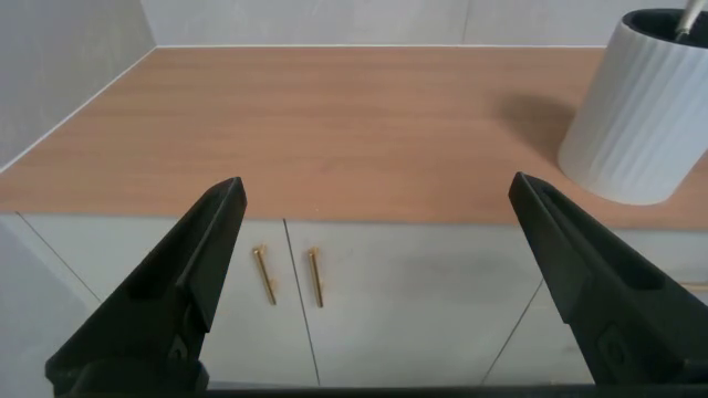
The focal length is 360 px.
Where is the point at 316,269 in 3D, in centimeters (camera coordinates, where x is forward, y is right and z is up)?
(55.2, -5.3, -9.9)

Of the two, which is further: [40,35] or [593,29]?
[593,29]

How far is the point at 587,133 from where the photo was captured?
45.4 centimetres

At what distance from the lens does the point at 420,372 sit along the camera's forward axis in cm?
91.2

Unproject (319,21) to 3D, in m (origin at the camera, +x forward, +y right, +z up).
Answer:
(0.886, -0.080, 0.453)

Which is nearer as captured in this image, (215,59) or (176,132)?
(176,132)

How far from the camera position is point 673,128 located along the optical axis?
0.395 metres

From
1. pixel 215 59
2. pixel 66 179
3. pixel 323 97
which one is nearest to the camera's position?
pixel 66 179

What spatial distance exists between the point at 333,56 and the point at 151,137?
46.9cm

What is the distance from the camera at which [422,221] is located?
1.532 feet

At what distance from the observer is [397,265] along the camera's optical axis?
56.4cm

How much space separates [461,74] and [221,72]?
0.540 metres

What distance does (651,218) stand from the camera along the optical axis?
0.458 meters

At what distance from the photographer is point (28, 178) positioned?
0.541m

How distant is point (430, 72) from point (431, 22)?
16.5 centimetres

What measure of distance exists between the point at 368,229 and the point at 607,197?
323 mm

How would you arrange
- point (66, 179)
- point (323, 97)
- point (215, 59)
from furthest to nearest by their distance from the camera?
point (215, 59) → point (323, 97) → point (66, 179)

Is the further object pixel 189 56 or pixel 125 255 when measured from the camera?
pixel 189 56

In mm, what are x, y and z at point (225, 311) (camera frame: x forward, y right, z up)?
(721, -253, -214)

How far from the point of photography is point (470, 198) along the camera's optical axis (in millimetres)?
486

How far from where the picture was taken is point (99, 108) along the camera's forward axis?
697mm

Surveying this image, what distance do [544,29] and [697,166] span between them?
1.633 ft

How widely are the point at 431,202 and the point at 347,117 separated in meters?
0.257
